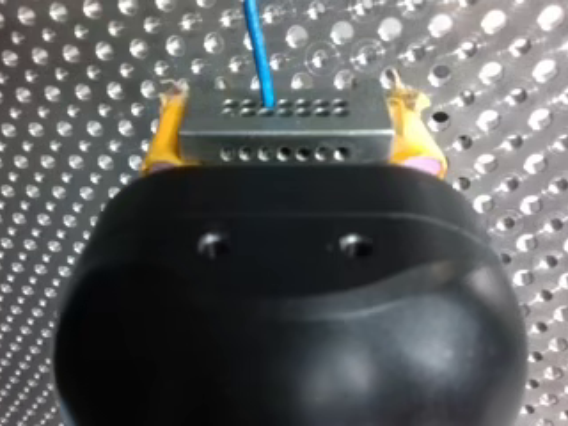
The distance between the lens and the spot at (536, 307) is 0.271 m.
The camera is separated from the spot at (364, 306) by 0.069 m.
The spot at (20, 171) has a depth from the camera of 0.323 m.
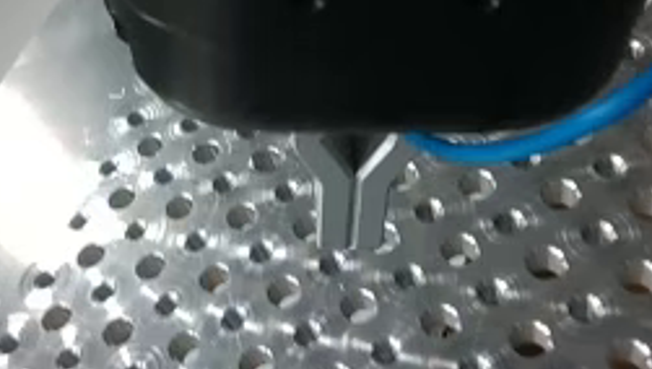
The distance between the lens and the spot at (629, 315) is 0.177 m.
The camera is separated from the spot at (310, 287) by 0.199 m.
The spot at (494, 235) has a depth from the camera of 0.195 m.
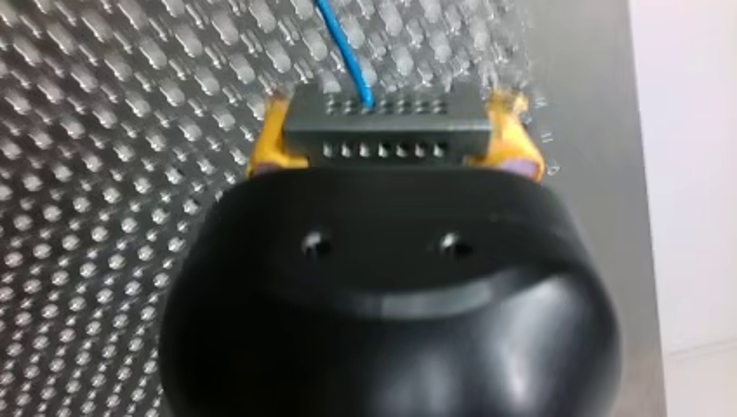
The distance between the lens and the spot at (395, 96) is 0.153 m.
The camera is separated from the spot at (146, 49) by 0.266 m.
The spot at (614, 58) has a depth from the camera of 0.267 m.
